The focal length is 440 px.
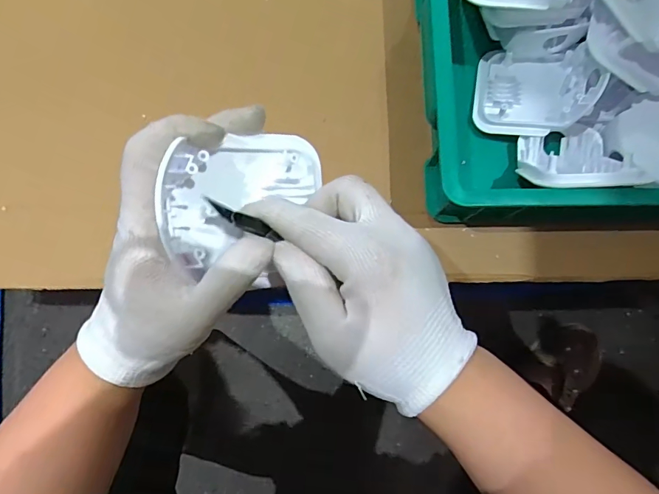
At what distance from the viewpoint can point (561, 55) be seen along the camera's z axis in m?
0.38

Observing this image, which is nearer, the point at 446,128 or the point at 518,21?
the point at 446,128

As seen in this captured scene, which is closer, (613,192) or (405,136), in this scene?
(613,192)

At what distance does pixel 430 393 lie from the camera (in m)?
0.21

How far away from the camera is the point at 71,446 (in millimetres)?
240

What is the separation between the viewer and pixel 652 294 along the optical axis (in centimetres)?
68.9

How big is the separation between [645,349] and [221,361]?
2.365ft

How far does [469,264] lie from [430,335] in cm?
19.3

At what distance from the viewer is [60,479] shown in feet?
0.79

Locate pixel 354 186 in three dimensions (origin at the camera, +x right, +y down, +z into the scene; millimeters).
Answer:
(14, -32, 236)

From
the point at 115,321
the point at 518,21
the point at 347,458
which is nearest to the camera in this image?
the point at 115,321

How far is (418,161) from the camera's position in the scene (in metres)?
0.40

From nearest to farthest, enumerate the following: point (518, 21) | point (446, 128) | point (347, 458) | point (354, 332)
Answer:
point (354, 332), point (446, 128), point (518, 21), point (347, 458)

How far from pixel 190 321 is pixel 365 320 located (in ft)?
0.28

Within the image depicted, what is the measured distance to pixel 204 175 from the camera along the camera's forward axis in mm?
248

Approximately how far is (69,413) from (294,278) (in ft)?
0.45

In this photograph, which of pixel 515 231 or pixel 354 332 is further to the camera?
pixel 515 231

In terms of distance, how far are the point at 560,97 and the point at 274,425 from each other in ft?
2.06

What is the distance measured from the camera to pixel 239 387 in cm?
74.8

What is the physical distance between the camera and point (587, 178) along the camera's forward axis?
0.33 m

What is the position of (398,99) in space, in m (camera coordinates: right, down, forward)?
(0.065, -0.139, 0.415)

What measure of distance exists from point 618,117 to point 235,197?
330mm

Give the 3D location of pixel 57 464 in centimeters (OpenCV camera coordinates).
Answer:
(-14.1, 11.3, 23.7)
